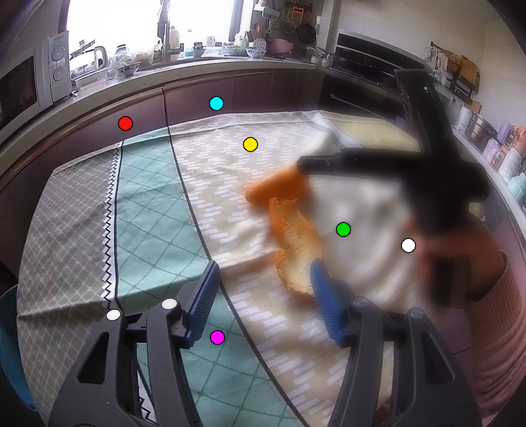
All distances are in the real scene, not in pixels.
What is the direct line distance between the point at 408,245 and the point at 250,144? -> 0.261 metres
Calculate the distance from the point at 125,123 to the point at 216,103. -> 0.387 metres
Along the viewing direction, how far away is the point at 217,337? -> 0.115 metres
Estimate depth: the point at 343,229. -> 0.198 metres
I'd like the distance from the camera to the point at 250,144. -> 0.297 metres
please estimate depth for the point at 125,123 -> 0.429 metres
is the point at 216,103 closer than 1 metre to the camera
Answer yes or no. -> yes
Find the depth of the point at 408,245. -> 0.192 metres
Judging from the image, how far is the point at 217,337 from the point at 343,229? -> 0.156 metres
